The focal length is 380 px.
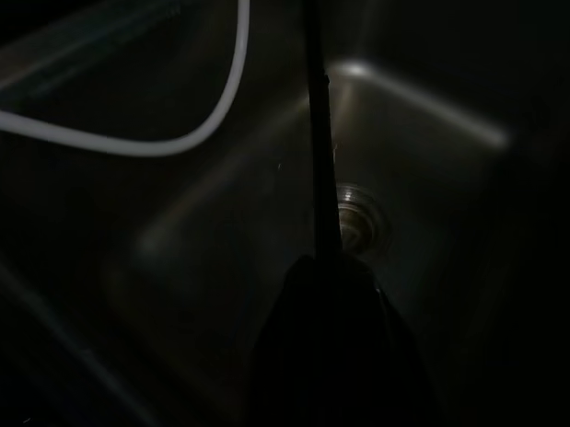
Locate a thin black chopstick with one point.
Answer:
[318, 161]

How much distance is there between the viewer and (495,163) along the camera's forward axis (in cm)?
42.7

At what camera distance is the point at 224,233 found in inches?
14.32

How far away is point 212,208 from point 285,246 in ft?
0.271

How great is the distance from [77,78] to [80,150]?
0.045 metres

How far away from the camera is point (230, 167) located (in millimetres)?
396

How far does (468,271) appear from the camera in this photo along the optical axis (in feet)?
1.152

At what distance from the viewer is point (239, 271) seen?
0.347 metres

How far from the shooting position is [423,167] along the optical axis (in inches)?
16.65

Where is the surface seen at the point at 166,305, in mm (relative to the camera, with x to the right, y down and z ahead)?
(-102, 80, 322)

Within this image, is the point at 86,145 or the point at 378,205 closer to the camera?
the point at 86,145

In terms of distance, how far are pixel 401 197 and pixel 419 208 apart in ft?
0.073

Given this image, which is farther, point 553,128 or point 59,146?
point 553,128

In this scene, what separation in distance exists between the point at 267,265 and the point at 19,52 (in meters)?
0.239

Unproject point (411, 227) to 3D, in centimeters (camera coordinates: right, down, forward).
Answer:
(12.9, 1.5, 38.2)

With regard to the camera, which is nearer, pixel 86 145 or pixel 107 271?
pixel 86 145

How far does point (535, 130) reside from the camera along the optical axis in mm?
410

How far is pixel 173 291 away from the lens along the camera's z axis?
33.0 cm
